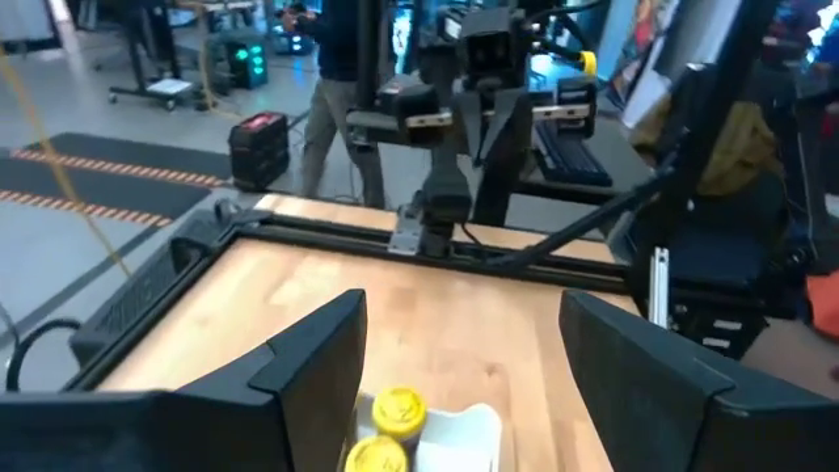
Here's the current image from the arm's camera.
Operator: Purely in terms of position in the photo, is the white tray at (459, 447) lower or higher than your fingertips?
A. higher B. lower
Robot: B
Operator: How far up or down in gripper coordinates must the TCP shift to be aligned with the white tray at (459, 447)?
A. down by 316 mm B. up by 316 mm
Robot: A
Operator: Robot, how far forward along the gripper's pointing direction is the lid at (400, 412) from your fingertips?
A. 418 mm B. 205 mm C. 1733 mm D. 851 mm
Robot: B
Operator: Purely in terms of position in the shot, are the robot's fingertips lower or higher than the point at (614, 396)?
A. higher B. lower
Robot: A
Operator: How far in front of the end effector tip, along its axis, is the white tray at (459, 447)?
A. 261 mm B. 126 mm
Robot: A
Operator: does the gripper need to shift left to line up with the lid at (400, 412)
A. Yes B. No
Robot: A
